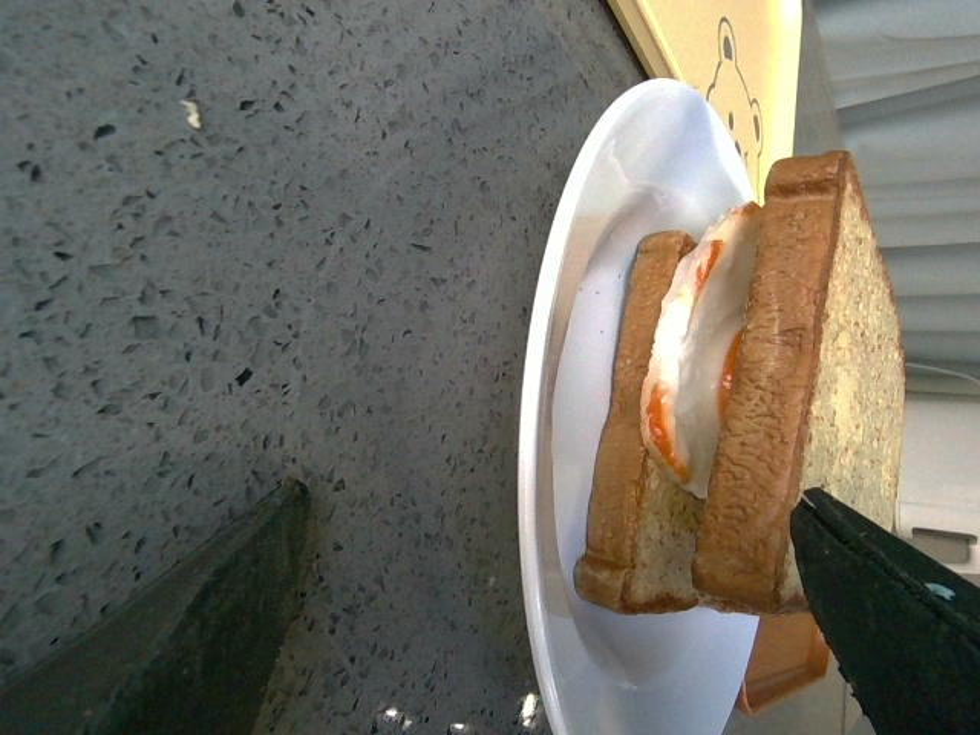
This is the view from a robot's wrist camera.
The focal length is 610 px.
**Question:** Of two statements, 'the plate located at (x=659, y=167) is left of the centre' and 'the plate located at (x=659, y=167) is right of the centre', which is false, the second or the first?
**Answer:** the first

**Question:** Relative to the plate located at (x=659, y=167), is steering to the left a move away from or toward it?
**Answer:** away from

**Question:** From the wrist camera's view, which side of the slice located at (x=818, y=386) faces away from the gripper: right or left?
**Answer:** right

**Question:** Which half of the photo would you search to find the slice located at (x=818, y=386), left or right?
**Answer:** right

